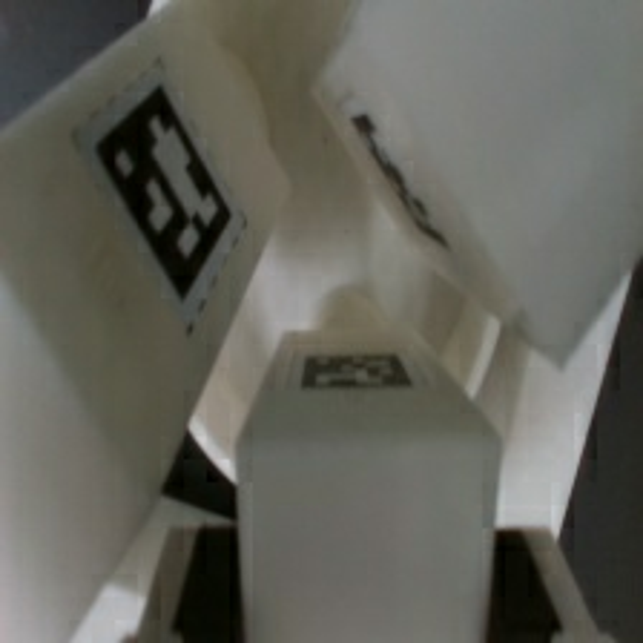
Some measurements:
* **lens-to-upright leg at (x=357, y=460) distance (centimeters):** 6
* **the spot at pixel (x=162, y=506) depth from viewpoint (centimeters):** 17
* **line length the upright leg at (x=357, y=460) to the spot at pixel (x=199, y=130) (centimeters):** 5
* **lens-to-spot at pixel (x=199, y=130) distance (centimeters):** 9
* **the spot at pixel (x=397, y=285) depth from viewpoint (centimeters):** 14
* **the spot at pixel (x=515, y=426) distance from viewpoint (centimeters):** 12
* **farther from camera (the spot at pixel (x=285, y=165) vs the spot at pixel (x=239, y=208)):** spot at pixel (x=285, y=165)
